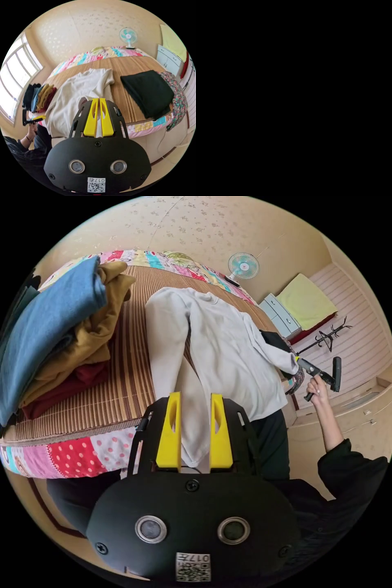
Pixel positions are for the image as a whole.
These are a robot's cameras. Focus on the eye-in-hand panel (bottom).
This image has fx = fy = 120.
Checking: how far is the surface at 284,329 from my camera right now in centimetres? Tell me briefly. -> Estimated at 200.0 cm.
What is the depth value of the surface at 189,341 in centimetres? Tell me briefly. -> It's roughly 38.0 cm from the lens.
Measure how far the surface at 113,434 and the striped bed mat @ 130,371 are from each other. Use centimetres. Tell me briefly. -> Estimated: 16.7 cm.
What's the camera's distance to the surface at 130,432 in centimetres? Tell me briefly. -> Maybe 24.2 cm.
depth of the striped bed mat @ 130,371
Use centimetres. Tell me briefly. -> It's about 27.9 cm away.
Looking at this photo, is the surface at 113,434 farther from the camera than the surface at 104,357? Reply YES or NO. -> YES
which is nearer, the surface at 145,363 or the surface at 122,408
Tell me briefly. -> The surface at 122,408 sits closer.
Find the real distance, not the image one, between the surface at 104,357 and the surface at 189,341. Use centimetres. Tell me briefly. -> 28.0 cm
